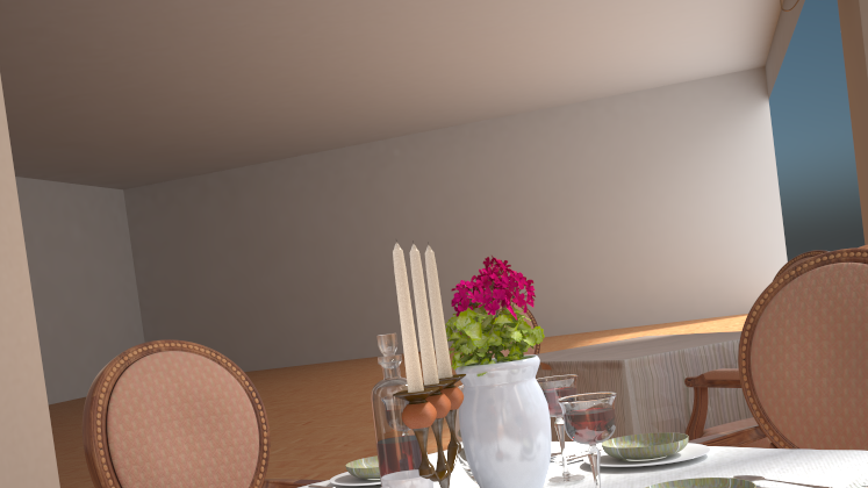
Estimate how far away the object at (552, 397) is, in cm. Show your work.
Edges: (556, 375), (564, 484)
Actual size ≈ 14.4 cm
Apparent size = √((564 - 556)² + (484 - 375)²) = 109 px
Focal length ≈ 1030 px
Distance from the camera = focal length · actual size / apparent size = 1030 · 14.4 / 109 = 136.1 cm
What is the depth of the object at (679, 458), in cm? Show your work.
Edges: (600, 461), (708, 452)
Actual size ≈ 15.1 cm
Apparent size = √((708 - 600)² + (461 - 452)²) = 108 px
Distance from the camera = focal length · actual size / apparent size = 1030 · 15.1 / 108 = 144.0 cm
